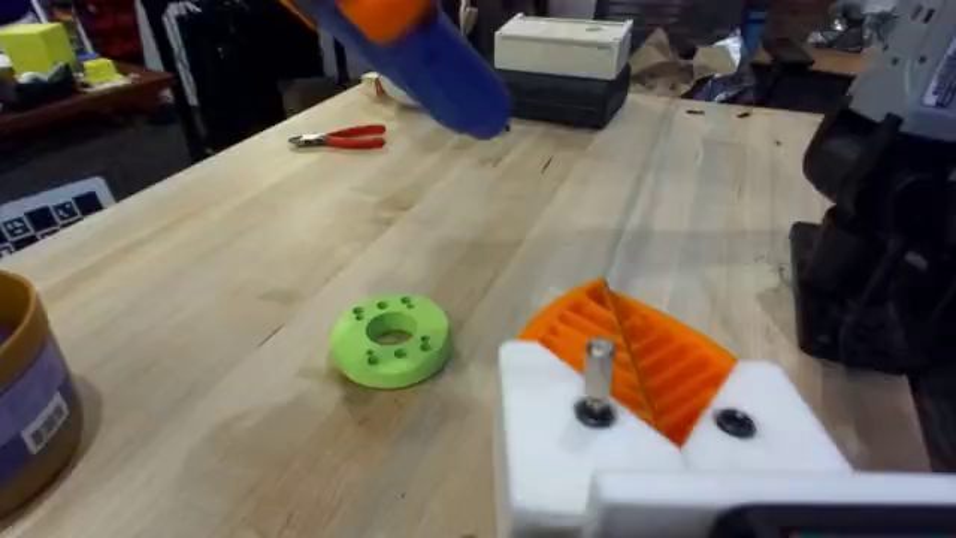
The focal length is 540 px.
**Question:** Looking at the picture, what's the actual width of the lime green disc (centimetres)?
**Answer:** 8.8 cm

